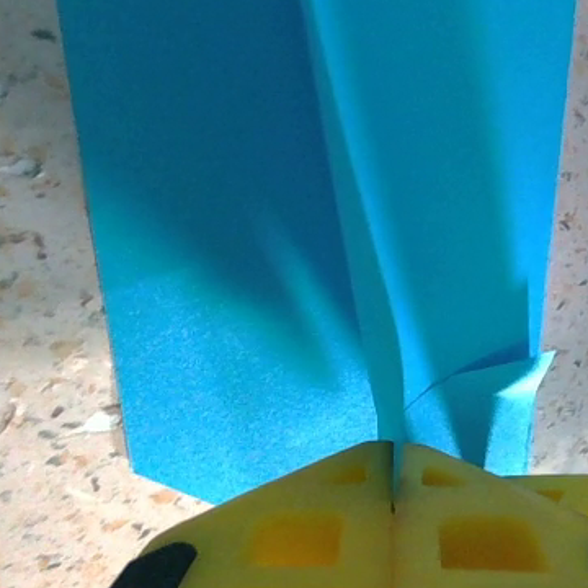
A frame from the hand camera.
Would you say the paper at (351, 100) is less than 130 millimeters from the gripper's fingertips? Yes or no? Yes
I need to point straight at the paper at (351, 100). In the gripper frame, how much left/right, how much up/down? 7 millimeters to the left, then 45 millimeters up
